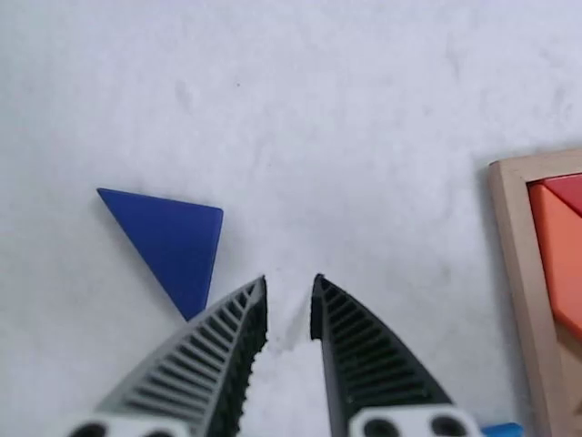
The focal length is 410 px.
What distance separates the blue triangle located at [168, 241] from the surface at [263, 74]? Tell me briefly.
~2.9 inches
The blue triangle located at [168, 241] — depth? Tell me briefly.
Estimated at 5.8 inches.
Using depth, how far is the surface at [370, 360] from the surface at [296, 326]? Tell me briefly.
I'd say 2.6 inches.
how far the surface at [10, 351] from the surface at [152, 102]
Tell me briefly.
The distance is about 4.2 inches.
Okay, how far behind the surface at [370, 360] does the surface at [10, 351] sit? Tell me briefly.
2.3 inches farther.
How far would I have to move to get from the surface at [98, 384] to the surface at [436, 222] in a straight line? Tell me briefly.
I get 5.5 inches.
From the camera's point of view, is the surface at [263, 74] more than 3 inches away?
Yep.
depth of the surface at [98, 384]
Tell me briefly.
Roughly 5.9 inches.
